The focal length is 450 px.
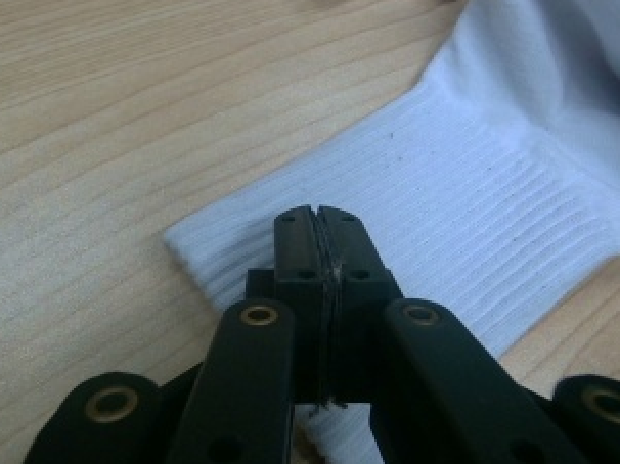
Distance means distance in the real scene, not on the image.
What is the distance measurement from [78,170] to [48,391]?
0.054m

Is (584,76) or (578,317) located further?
(584,76)

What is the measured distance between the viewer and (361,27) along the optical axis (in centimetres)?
14.9

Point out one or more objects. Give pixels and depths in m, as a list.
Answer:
- unfolded sock (455, 201): 0.121 m

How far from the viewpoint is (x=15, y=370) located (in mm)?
92

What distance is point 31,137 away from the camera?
0.110 metres

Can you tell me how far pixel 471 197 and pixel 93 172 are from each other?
0.329 ft

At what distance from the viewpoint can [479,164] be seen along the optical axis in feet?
0.425

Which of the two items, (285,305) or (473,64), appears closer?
(285,305)

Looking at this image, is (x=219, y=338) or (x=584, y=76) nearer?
(x=219, y=338)

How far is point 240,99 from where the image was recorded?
12.9cm

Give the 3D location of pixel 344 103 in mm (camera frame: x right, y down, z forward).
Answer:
(10, -39, 136)

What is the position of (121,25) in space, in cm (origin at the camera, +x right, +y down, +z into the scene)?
(-5.7, -6.2, 12.8)

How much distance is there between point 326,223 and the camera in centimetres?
9.6

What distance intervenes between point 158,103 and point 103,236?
4.2cm

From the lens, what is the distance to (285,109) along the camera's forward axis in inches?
5.15

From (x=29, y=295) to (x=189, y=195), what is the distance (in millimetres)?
45

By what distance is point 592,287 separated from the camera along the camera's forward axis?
133 millimetres
